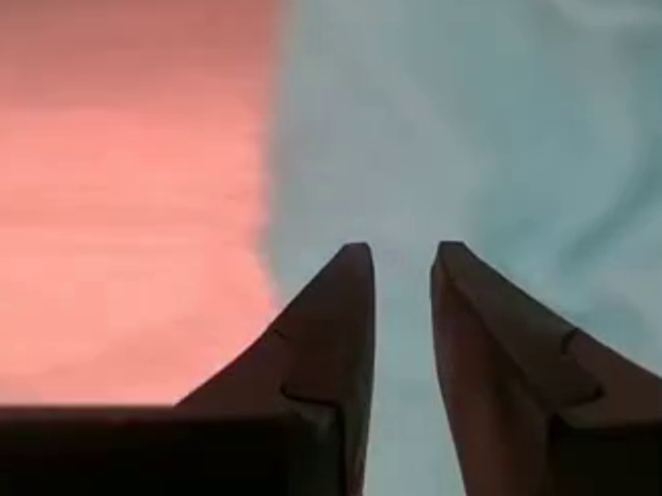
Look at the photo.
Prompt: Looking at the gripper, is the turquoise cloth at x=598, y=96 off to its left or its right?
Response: right

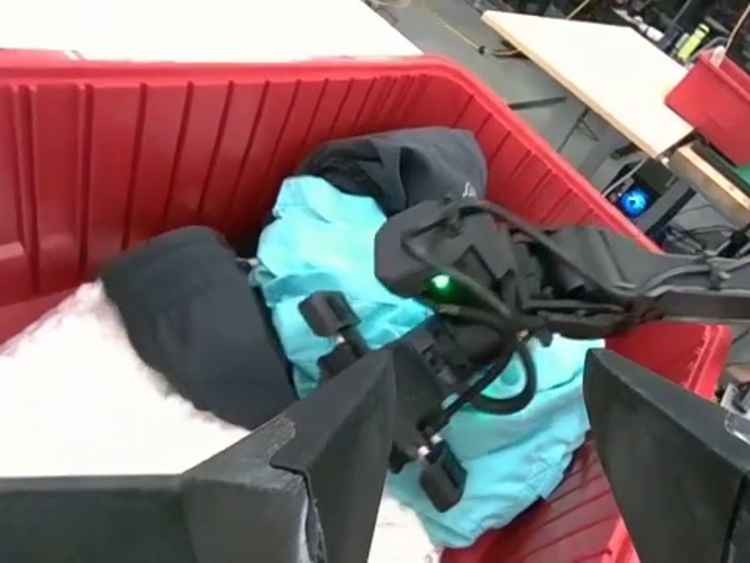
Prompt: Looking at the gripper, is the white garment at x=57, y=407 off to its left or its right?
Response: left

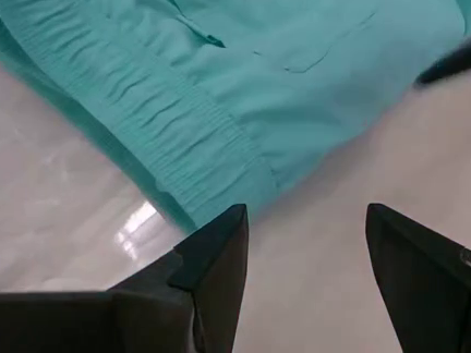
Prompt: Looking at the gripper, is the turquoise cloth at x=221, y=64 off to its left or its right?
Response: left

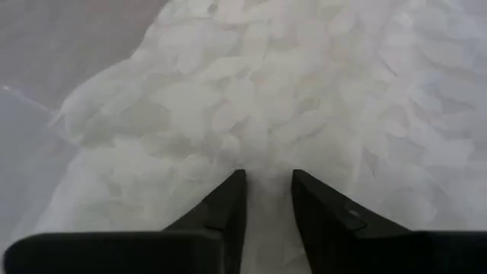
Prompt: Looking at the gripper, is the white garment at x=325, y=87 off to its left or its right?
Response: right

